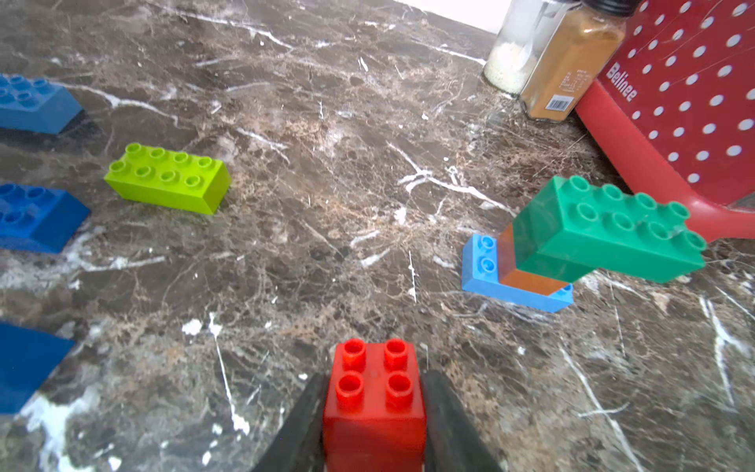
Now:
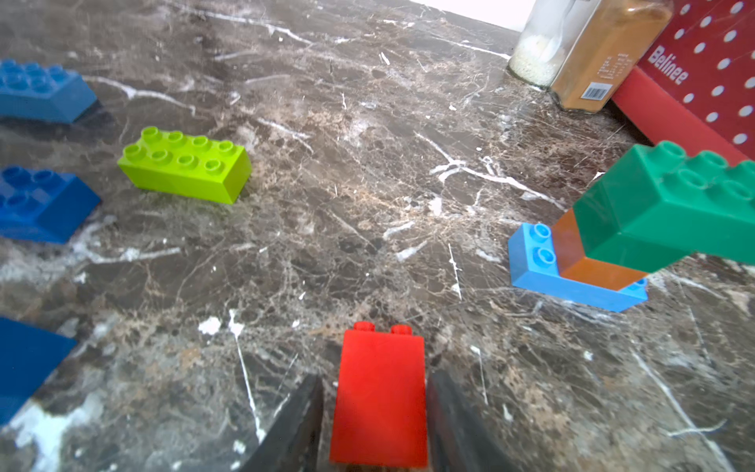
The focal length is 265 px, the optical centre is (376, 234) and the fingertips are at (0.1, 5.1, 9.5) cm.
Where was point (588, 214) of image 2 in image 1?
[519, 232]
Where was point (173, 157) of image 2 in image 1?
[156, 173]
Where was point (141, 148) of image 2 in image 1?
[126, 164]
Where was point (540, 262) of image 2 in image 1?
[482, 271]
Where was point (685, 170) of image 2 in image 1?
[584, 204]
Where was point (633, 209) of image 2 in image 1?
[546, 233]
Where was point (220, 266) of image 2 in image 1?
[201, 273]
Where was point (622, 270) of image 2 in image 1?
[547, 280]
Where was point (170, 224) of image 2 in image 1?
[155, 234]
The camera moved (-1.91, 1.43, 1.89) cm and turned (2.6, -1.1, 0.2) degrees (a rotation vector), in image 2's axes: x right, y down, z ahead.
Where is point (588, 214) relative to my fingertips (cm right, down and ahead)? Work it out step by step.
Match in image 1: (519, 232)
Lens distortion: small
Without the rotation = (519, 232) rotated by (-2.6, 1.1, -0.2) degrees = (526, 244)
Shift in x = 526 - 588 = -62 px
Pixels from centre = 526 - 376 = 150 px
Depth = (focal length * move right - pixels from centre * move ahead) / shift = (265 * (-1.91) - 150 * 1.89) / (-62) = (-506.15 - 283.5) / (-62) = -789.65 / (-62) = 12.7 cm
Right of the camera = (x - centre x) * depth / focal length = (588 - 376) * 12.7 / 265 = 10.2 cm
Down from the camera = (y - centre y) * depth / focal length = (214 - 234) * 12.7 / 265 = -1.0 cm
From the fingertips = (right, down, depth) - fingertips = (10.2, -1.0, 12.7) - (0.1, 5.1, 9.5) = (10.1, -6.1, 3.2) cm
If I closed now, would that point be between the fingertips? no
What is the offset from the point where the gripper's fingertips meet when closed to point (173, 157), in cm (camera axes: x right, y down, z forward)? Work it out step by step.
Match in image 1: (156, 173)
Lens distortion: small
Without the rotation = (156, 173) rotated by (-2.6, 1.1, -0.2) degrees = (166, 187)
Shift in y = 187 - 157 = 30 px
Pixels from centre = 187 - 234 = -47 px
Depth = (focal length * move down - pixels from centre * move ahead) / shift = (265 * 1.43 - (-47) * 1.89) / 30 = (378.95 - (-88.83)) / 30 = 467.78 / 30 = 15.6 cm
Right of the camera: about -12.0 cm
Down from the camera: about -4.3 cm
From the fingertips = (right, down, depth) - fingertips = (-12.0, -4.3, 15.6) - (0.1, 5.1, 9.5) = (-12.1, -9.4, 6.1) cm
If I closed now, would that point be between the fingertips? no
